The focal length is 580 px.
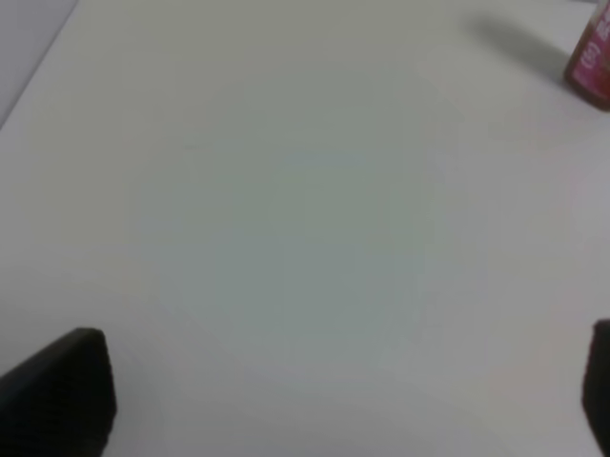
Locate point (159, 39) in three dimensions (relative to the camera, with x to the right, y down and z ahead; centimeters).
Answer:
(-12.6, -16.2, 50.9)

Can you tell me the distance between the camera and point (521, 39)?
539mm

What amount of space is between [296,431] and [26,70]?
1.186 ft

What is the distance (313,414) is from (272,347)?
44 mm

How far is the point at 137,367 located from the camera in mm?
311

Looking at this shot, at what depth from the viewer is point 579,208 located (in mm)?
404

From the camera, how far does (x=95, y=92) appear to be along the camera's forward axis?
1.502 feet

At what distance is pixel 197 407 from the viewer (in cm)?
29.9

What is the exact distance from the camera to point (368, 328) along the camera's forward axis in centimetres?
33.4

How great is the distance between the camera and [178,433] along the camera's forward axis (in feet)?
0.951

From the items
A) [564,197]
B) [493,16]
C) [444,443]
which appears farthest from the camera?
[493,16]

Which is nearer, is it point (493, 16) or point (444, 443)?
point (444, 443)

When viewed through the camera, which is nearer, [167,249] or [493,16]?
[167,249]

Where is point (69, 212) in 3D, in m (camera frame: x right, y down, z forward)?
(-0.152, -0.008, 0.378)

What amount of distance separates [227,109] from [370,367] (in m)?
0.236

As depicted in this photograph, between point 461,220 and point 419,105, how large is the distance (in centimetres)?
12.2

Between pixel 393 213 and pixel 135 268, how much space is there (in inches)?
6.71

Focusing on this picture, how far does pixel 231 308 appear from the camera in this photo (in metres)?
0.338

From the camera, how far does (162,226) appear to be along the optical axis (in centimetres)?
37.5

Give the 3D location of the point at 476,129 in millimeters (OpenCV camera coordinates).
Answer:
(134, -74, 452)

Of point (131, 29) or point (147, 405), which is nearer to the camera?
point (147, 405)

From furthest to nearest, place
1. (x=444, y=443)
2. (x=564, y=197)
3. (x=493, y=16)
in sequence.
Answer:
1. (x=493, y=16)
2. (x=564, y=197)
3. (x=444, y=443)

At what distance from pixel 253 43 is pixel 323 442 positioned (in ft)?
1.159
